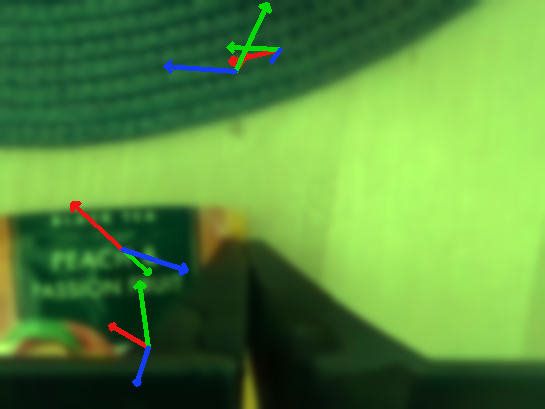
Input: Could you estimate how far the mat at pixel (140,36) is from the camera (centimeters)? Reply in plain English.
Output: From the viewpoint of this photo, the mat at pixel (140,36) is 10.3 cm away.
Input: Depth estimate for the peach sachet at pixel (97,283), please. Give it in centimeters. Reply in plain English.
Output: The depth at the peach sachet at pixel (97,283) is 9.7 cm.
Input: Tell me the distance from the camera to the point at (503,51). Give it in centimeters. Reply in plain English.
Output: Seen from the camera, the point at (503,51) lies at a depth of 11.2 cm.
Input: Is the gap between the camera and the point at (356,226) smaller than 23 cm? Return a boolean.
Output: true
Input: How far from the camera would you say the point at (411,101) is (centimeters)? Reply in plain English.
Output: The estimated depth of the point at (411,101) from the camera is 11.0 cm.
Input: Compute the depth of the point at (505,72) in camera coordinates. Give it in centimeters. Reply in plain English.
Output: The estimated depth of the point at (505,72) from the camera is 11.2 cm.
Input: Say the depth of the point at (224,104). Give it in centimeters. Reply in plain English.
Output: The point at (224,104) has a depth from the camera of 10.4 cm.
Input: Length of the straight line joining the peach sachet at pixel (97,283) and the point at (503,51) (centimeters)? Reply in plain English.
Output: The vector from the peach sachet at pixel (97,283) to the point at (503,51) has a length of 10.3 cm.
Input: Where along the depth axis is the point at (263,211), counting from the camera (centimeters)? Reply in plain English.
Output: Seen from the camera, the point at (263,211) lies at a depth of 10.7 cm.
